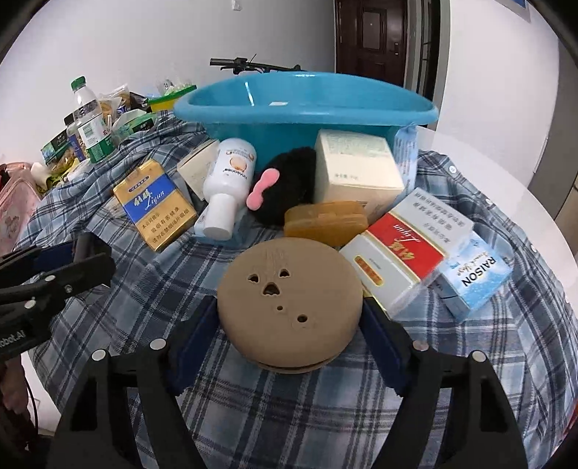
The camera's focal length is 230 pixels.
### Estimate the camera's range to the round tan case at <289, 306>. A rough figure will do.
10 centimetres from the camera.

### The RAISON pack at <475, 277> — depth? A rough figure will do.
I'd estimate 11 centimetres.

### Distance from camera to the spot at <111, 353> minus distance to the spot at <398, 367>: what is it? A rough figure will do.
It's 4 centimetres farther away.

### Work out how far the red-white carton at <404, 247> is from the camera's viewpoint. A rough figure will do.
About 13 centimetres.

### Quick one: depth of the spot at <110, 253>? A rough figure will do.
13 centimetres, roughly.

### The spot at <336, 347> vs the spot at <285, 254>, which is nearer the lens?
The spot at <336, 347> is closer to the camera.

### The spot at <320, 432> — depth? A rough figure will do.
Roughly 9 centimetres.

### How much distance lies between the red-white carton at <404, 247> and the round tan case at <289, 306>, point to point? A rough figure will do.
I'd say 8 centimetres.

